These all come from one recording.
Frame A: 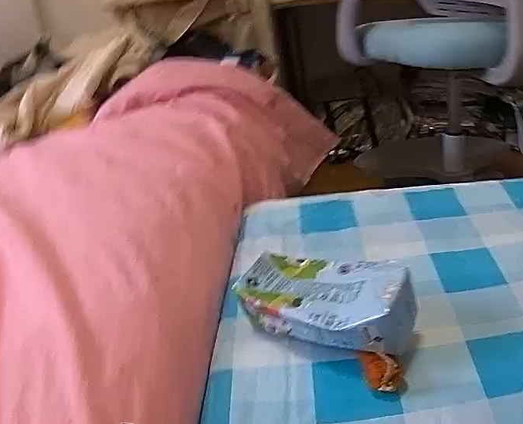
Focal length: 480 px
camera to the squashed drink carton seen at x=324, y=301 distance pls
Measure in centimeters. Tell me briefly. The depth is 30.9 cm.
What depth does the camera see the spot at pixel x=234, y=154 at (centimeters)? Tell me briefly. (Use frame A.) I'd estimate 59.7 cm.
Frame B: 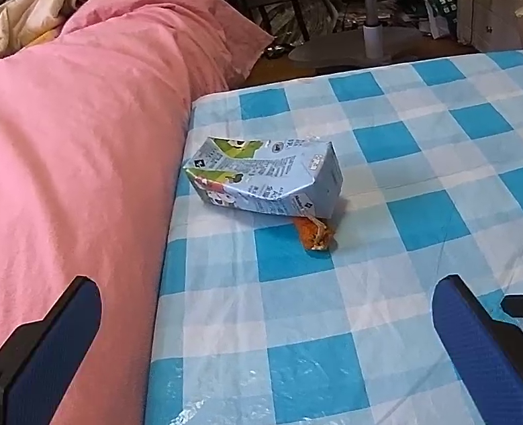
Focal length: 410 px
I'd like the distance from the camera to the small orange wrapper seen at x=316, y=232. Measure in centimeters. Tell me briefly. I'd estimate 30.6 cm.
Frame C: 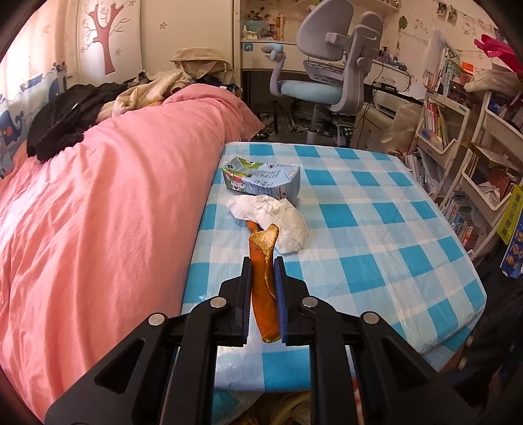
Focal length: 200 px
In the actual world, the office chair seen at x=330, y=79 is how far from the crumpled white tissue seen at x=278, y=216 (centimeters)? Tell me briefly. Estimated: 72.0 cm.
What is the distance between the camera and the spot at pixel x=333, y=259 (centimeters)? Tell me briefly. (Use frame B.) The camera is 30.7 cm from the spot at pixel x=333, y=259.
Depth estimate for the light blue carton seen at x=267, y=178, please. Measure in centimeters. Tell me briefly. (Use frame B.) 31.7 cm from the camera.
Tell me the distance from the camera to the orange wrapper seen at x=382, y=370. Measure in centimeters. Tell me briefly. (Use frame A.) Around 28.2 cm.
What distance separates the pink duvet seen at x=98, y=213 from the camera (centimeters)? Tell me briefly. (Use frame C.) About 21.4 cm from the camera.
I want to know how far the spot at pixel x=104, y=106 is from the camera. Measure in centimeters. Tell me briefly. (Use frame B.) Approximately 43.8 cm.
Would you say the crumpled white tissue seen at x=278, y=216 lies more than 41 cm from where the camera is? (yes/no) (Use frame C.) No.
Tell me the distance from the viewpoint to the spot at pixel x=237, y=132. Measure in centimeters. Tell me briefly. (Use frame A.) Around 64.7 cm.
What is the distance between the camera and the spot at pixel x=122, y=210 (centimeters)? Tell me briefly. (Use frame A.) 46.5 cm, roughly.
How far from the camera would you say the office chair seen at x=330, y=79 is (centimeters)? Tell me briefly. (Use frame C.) Close to 65.0 cm.
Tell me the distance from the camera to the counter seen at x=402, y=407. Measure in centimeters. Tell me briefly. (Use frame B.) The depth is 21.6 cm.
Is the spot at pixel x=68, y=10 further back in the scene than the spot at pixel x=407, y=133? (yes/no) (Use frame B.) Yes.
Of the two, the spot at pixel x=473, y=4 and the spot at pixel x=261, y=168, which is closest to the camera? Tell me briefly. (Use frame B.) I'd say the spot at pixel x=261, y=168.
